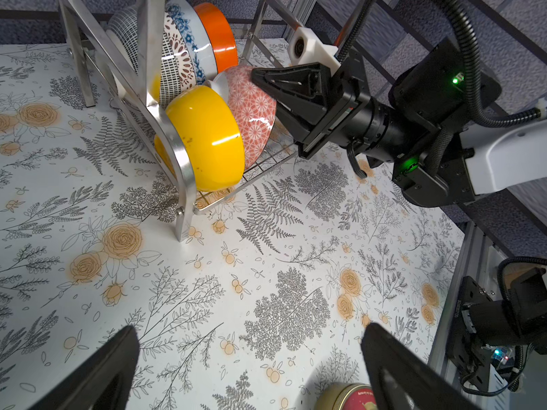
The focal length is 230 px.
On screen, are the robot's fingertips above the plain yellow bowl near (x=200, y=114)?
no
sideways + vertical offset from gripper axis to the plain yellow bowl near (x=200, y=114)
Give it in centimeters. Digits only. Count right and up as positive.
-4.5, 6.0
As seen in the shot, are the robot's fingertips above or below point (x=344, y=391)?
above
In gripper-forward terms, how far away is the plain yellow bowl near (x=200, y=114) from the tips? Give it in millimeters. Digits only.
168
